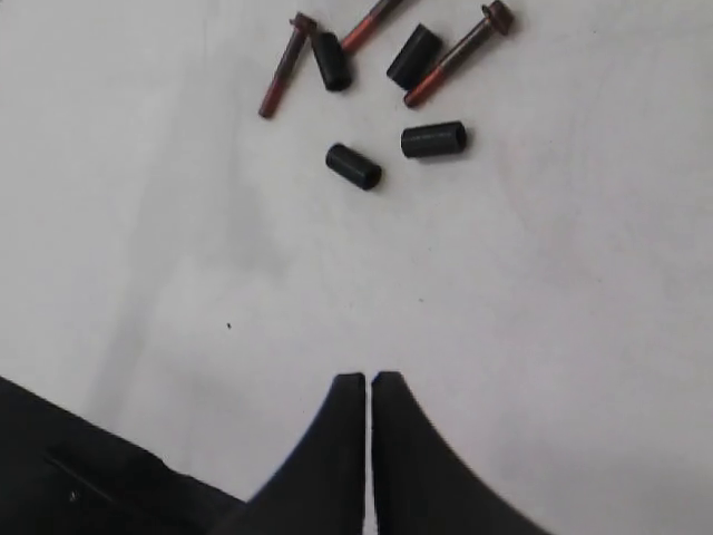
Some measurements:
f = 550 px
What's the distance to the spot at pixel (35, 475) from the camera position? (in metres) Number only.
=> 0.512
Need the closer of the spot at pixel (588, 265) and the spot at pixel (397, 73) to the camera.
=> spot at pixel (588, 265)
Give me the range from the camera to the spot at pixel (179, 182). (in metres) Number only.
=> 0.443
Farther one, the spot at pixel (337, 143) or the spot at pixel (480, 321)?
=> spot at pixel (337, 143)
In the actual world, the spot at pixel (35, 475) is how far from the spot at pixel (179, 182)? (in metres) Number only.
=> 0.313
